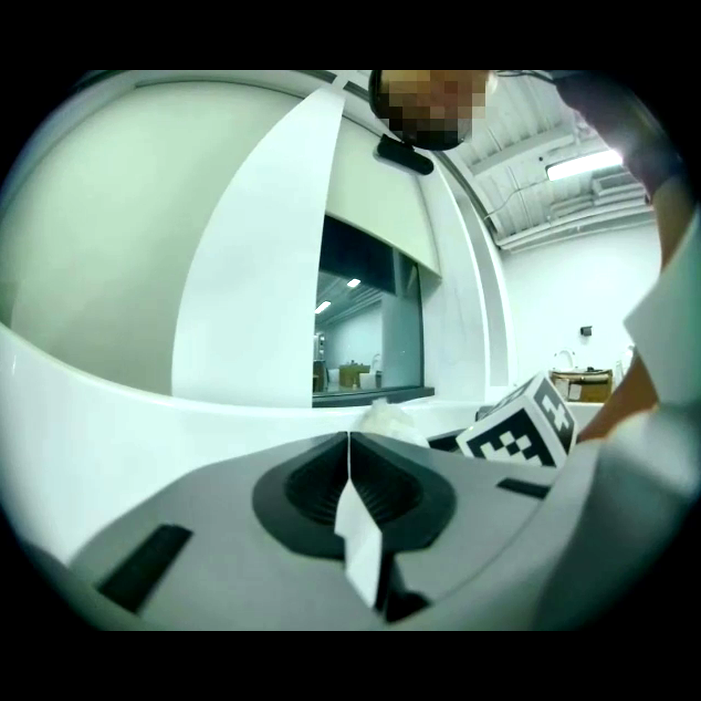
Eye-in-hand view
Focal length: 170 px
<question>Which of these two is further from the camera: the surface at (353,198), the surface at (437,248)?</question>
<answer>surface at (437,248)</answer>
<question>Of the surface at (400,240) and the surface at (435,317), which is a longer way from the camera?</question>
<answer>surface at (435,317)</answer>
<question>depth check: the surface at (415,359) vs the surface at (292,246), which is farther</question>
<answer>surface at (415,359)</answer>
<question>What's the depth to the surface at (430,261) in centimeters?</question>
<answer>80.8</answer>
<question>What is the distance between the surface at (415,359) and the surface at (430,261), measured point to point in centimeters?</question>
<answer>58.5</answer>
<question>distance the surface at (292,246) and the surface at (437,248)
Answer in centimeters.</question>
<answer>101.3</answer>
